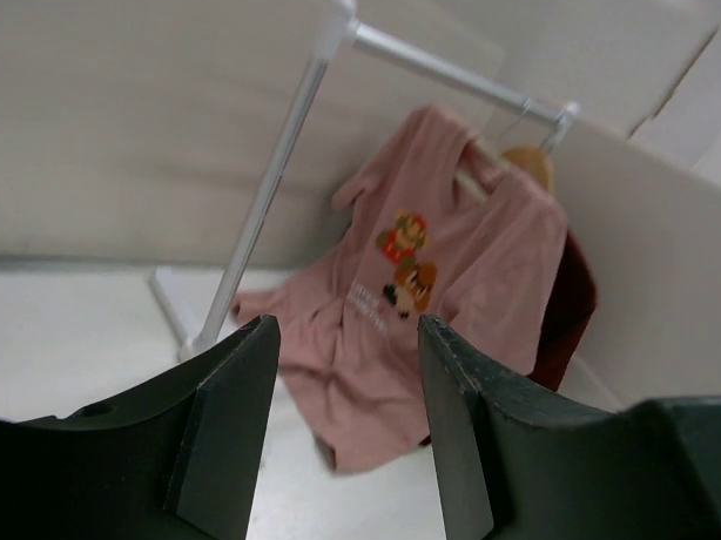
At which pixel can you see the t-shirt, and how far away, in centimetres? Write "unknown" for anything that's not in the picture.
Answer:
(455,265), 74 cm
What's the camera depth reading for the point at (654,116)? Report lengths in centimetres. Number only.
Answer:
147
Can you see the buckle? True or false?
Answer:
False
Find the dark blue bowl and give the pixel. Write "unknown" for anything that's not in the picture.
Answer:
unknown
